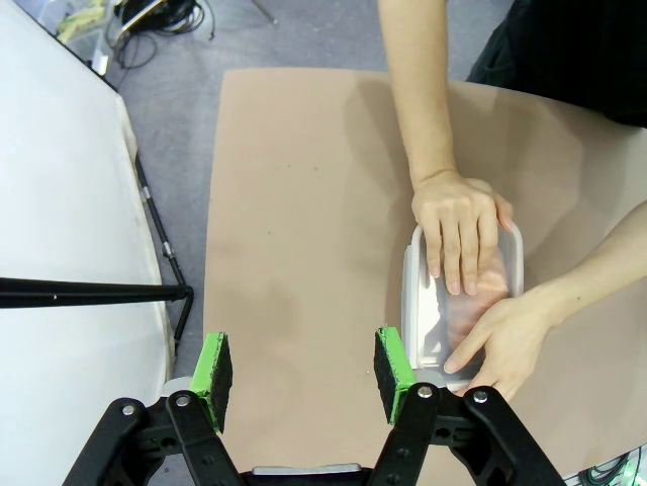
* **the lidded steel pan at pixel <424, 328> depth:** 378 mm.
* **spatial distance the surface at <476, 325> to the surface at <330, 122>:** 296 mm.
* **range to the surface at <542, 103>:** 448 mm.
* **the surface at <383, 78> distance to camera:** 451 mm.
* **the lidded steel pan at pixel <424, 328> / the surface at <343, 444> distance:** 177 mm.
* **the surface at <343, 444> camera distance:** 407 mm.
* **distance from the surface at <277, 415> to the surface at <383, 78>:** 453 mm.
